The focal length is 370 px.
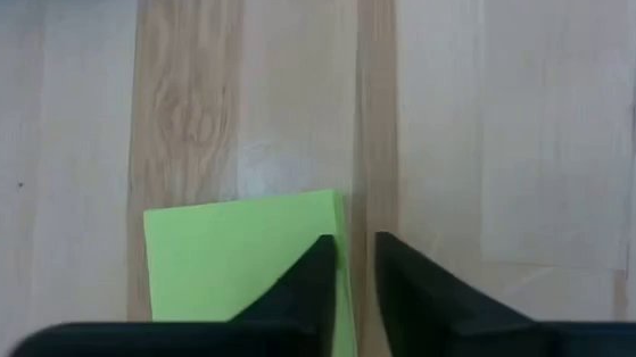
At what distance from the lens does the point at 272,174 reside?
0.444ft

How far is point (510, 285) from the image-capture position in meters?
0.12

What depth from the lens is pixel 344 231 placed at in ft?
0.41

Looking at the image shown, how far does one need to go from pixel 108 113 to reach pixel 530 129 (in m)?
0.16

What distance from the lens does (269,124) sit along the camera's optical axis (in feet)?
0.45

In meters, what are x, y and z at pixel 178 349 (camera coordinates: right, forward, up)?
(-0.013, 0.035, -0.016)

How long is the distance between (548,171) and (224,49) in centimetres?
12.3

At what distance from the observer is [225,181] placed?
13.9cm

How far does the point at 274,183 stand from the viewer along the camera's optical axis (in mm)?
135

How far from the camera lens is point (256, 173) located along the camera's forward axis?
0.448 feet

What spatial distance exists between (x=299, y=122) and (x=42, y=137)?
111 millimetres

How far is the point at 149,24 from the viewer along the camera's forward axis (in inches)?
5.85

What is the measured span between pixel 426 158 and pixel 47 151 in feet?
0.50

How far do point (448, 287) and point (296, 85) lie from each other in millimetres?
92

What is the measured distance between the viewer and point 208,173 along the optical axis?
14.0 centimetres

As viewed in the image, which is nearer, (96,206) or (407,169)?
(407,169)

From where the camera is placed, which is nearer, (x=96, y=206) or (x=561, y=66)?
(x=561, y=66)

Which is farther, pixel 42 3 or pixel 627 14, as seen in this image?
pixel 42 3

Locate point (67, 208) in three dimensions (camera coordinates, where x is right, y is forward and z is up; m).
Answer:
(-0.103, 0.151, -0.012)

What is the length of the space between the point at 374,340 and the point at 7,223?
6.27 inches

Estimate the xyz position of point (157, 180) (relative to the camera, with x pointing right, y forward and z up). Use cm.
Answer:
(-6.3, 14.4, -0.1)
